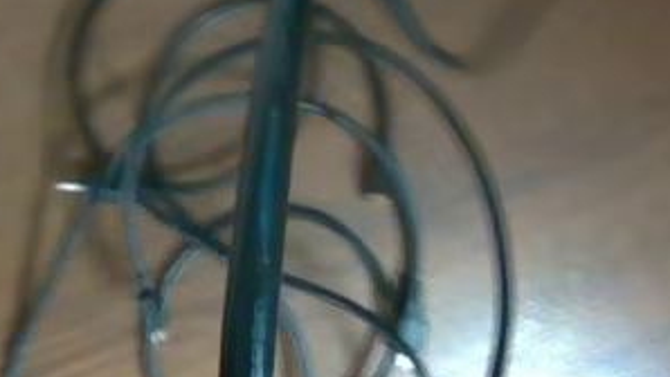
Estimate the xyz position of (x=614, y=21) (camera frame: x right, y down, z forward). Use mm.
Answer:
(147, -89, 414)

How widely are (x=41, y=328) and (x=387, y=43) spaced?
23.0 centimetres

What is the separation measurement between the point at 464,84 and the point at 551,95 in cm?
4.9

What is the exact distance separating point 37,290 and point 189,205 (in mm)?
89

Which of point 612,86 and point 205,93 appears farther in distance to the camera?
point 612,86

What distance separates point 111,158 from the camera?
1.177ft

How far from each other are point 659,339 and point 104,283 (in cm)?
30.6

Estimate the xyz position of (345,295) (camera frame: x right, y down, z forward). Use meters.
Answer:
(0.004, 0.056, 0.385)

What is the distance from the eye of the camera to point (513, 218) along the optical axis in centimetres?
40.4

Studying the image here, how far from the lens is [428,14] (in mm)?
392

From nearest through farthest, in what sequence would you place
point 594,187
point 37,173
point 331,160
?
point 37,173 < point 331,160 < point 594,187

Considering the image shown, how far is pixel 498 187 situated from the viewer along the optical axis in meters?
0.402

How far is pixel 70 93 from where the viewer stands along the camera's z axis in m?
0.354

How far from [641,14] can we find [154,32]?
26.0 cm

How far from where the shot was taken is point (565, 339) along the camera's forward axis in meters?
0.412

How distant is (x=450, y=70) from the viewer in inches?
15.56

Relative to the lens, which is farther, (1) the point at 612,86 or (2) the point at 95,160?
(1) the point at 612,86

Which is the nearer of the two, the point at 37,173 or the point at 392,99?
the point at 37,173

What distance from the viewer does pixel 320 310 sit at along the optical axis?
38.3 cm

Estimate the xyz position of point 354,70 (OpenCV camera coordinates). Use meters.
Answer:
(0.009, -0.060, 0.384)

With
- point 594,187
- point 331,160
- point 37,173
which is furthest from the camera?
point 594,187

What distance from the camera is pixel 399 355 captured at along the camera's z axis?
1.287 ft

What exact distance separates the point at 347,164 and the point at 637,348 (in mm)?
194
